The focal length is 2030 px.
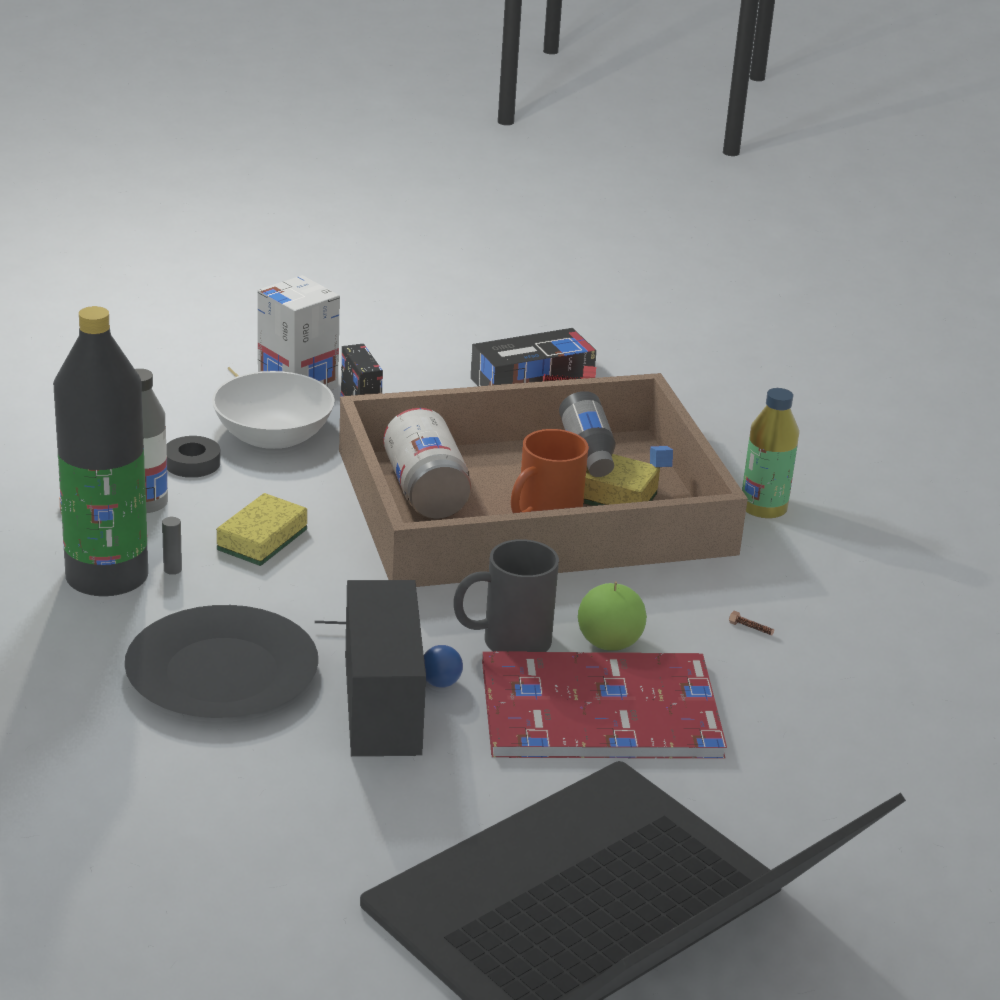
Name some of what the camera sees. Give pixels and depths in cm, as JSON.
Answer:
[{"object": "cylinder", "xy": [172, 545], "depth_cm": 217.3}, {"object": "ball", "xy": [442, 666], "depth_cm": 202.1}]

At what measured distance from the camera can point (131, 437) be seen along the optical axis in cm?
207.2

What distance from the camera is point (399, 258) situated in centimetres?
291.8

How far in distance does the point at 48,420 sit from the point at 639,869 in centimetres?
102.6

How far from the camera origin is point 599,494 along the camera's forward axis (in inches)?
92.39

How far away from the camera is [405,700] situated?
191.5 centimetres

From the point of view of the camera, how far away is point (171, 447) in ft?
7.83

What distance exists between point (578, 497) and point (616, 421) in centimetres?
23.3

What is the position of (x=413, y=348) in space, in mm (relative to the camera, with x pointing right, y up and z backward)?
(-114, 200, -2680)

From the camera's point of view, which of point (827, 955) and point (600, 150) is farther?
point (600, 150)

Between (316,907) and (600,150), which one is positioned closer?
(316,907)

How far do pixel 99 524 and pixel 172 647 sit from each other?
153mm

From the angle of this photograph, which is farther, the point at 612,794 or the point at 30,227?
the point at 30,227

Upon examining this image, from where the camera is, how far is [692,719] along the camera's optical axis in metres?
2.00

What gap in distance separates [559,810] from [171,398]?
898mm

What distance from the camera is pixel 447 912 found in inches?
68.96

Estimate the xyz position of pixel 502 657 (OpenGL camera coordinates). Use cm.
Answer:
(0.3, -16.0, -207.3)

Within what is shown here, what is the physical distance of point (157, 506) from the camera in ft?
7.54
